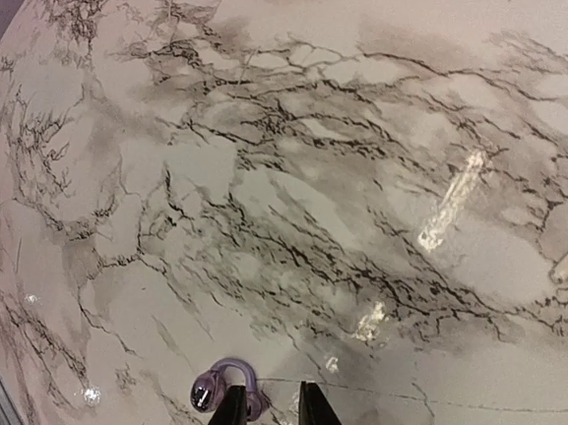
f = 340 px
Is the small purple C-shaped clip earbud on the gripper's line, within 2 cm?

no

Report the distance the small purple C-shaped clip earbud lies ahead of the fingertips along the gripper's heading. Round it.

That'd be 3 cm.

